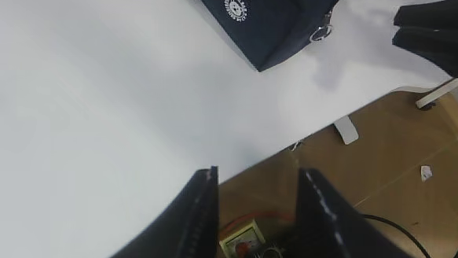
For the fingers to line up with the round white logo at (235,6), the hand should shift 0.9 inches left.
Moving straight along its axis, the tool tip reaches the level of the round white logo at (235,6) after 13.8 inches.
